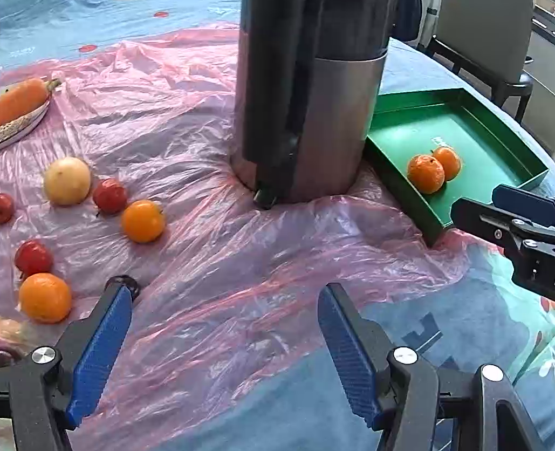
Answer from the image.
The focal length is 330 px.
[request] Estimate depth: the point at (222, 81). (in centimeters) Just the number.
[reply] 42.0
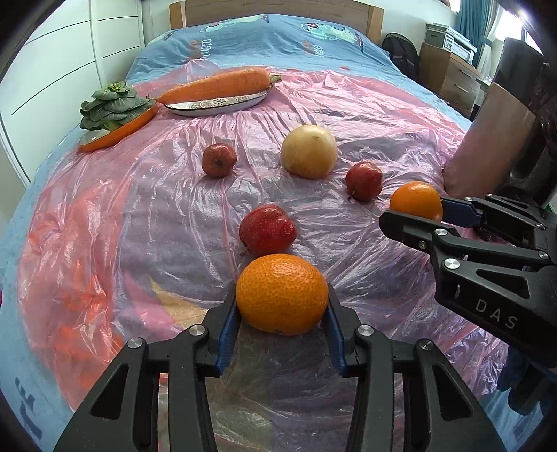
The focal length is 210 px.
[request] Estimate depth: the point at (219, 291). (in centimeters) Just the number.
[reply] 12.5
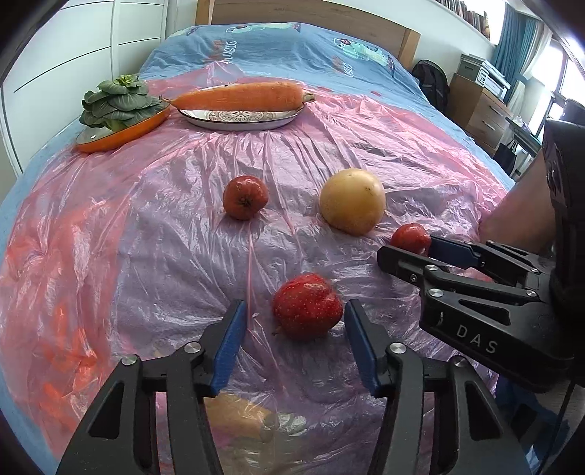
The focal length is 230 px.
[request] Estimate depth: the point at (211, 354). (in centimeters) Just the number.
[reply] 7.2
